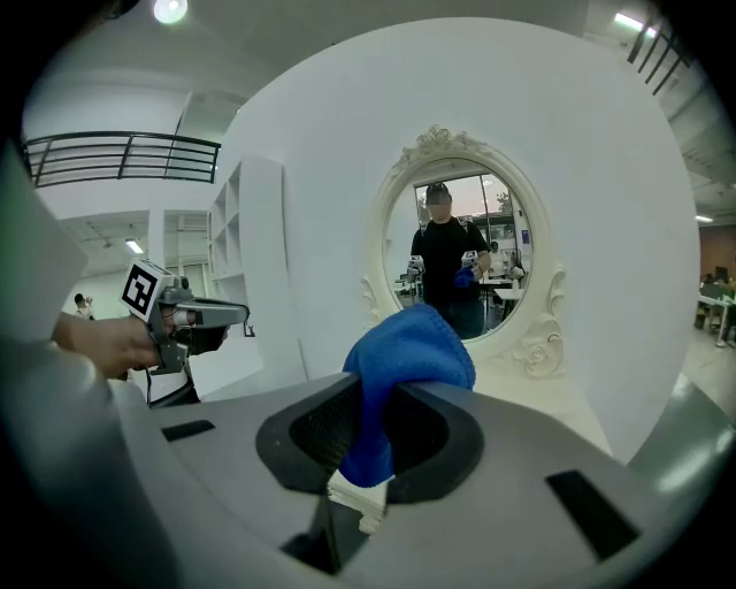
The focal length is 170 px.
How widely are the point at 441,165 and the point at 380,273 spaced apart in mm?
404

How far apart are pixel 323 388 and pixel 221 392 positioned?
3.100 feet

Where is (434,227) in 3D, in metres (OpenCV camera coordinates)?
(0.200, -0.205, 0.514)

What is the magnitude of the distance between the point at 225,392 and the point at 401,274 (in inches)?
37.68

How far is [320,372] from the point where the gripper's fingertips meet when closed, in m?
0.98

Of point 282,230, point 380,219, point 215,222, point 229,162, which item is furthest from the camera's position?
point 229,162

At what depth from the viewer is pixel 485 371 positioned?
45.1cm

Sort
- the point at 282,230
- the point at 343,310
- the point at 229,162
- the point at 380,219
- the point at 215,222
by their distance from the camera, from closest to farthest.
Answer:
the point at 380,219, the point at 343,310, the point at 282,230, the point at 215,222, the point at 229,162

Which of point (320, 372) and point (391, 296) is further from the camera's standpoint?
point (320, 372)

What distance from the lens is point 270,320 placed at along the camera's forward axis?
846mm

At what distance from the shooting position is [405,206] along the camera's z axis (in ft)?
1.77

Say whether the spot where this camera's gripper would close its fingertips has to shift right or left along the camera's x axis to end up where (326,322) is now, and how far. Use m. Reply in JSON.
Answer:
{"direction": "left", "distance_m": 0.218}

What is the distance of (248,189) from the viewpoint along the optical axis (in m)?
0.72

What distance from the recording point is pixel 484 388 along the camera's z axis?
40.8 cm

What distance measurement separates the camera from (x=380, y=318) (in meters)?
0.61

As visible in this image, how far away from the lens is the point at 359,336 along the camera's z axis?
2.414 feet

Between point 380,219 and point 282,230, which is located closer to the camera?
point 380,219

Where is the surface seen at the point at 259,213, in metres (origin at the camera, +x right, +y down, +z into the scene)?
(-0.594, -0.417, 0.782)

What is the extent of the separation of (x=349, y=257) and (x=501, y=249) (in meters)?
0.55

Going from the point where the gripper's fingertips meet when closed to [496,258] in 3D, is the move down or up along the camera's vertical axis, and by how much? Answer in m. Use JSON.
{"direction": "up", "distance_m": 0.151}

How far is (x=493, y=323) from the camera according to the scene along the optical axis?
1.516 ft

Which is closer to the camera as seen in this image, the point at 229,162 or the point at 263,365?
the point at 263,365

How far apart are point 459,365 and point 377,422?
0.219 feet

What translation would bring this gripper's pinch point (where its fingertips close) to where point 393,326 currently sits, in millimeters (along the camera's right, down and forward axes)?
(21, -31, 1)

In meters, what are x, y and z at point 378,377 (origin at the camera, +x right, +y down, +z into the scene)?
(0.004, 0.050, 0.094)

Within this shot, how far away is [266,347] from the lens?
814 millimetres

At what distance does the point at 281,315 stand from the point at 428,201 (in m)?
0.90
